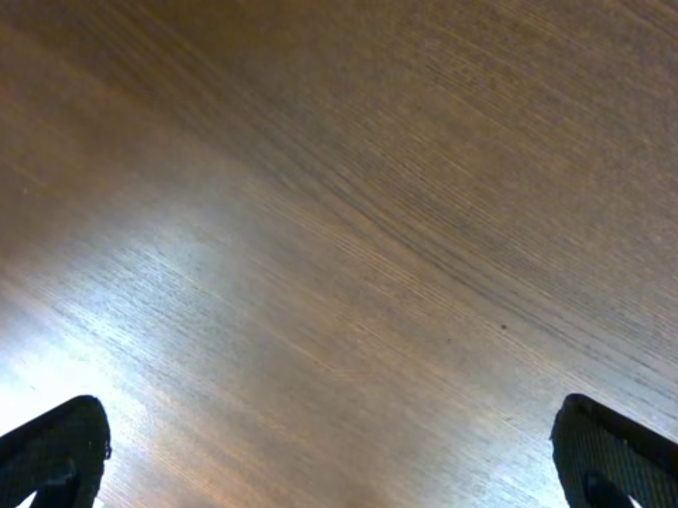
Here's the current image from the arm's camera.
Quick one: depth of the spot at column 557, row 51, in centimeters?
23.8 centimeters

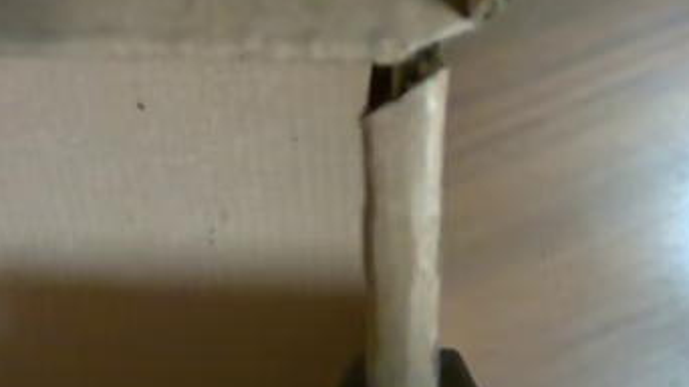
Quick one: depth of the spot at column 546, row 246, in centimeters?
30.2 centimeters

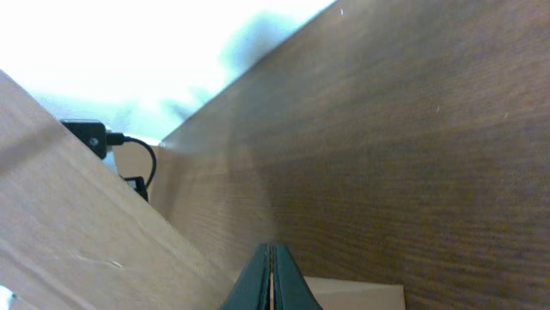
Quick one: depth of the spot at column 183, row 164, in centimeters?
61.8 centimeters

